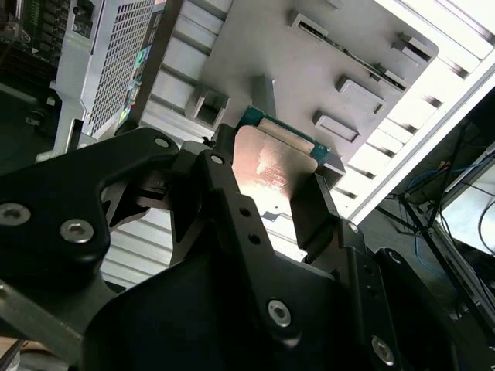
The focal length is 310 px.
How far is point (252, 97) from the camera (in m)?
0.35
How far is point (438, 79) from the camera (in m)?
0.35
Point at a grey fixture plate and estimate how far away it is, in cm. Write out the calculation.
Pixel: (257, 44)
Edges: (219, 35), (401, 96)
Span in the image = √((401 − 219)² + (96 − 35)²) = 192 px
Actual span ≈ 21.8 cm
Depth = focal length × actual span / span in the image = 310 × 21.8 / 192 = 35.2 cm
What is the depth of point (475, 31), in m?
0.32
